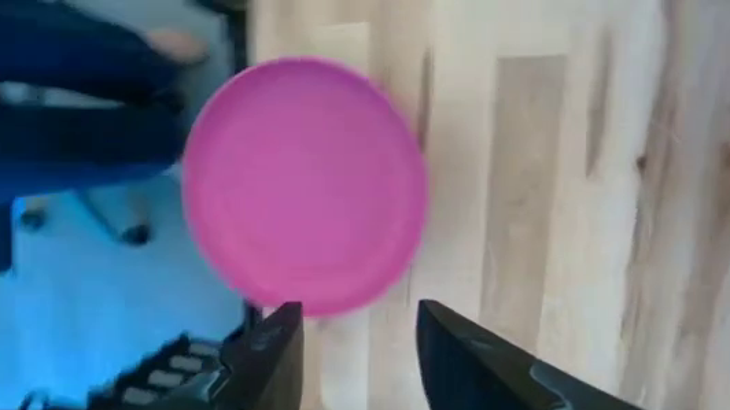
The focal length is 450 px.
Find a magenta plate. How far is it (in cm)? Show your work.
Position in the image: (305, 185)
Opposite edges: (305, 58), (305, 311)
Size in pixels = 311 - 58 = 253 px
Actual size ≈ 19.1 cm
Distance from the camera = focal length * actual size / size in pixels = 450 * 19.1 / 253 = 34.0 cm
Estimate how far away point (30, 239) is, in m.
1.279
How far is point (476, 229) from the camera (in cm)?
33.4
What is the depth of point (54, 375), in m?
1.394
